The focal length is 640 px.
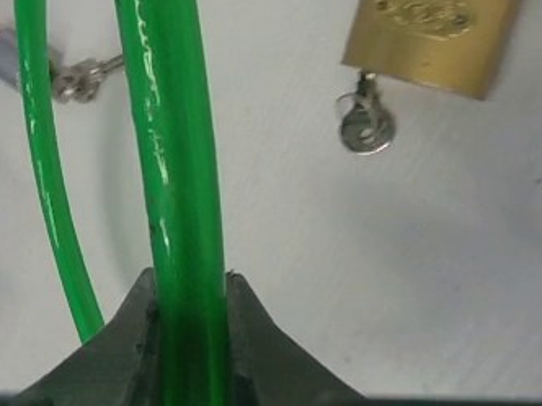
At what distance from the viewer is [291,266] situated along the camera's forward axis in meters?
0.250

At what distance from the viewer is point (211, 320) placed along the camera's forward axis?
0.110m

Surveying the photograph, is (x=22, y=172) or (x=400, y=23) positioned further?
(x=22, y=172)

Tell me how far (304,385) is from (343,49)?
0.567 ft

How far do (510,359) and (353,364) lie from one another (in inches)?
2.16

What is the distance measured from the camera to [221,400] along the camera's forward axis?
0.115 m

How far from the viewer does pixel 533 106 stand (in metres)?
0.200

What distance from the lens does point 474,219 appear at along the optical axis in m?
0.211

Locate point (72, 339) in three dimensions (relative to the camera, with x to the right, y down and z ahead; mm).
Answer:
(-106, 73, 330)

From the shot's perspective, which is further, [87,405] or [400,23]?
[400,23]

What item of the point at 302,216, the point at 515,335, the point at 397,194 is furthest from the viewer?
the point at 302,216

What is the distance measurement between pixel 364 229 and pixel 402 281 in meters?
0.022

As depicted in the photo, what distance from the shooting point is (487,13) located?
191mm

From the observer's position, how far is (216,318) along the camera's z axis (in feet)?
0.361

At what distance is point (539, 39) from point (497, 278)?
0.241 feet

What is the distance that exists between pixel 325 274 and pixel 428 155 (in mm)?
58

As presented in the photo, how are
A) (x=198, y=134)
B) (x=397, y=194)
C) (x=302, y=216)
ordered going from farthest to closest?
1. (x=302, y=216)
2. (x=397, y=194)
3. (x=198, y=134)

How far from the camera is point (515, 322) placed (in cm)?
20.4

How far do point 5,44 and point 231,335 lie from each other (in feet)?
0.921

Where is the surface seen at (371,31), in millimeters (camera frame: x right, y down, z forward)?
(32, -56, 213)

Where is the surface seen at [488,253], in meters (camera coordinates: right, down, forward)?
(0.068, 0.016, 0.208)

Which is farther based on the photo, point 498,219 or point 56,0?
point 56,0

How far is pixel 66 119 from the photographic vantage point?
0.328 m
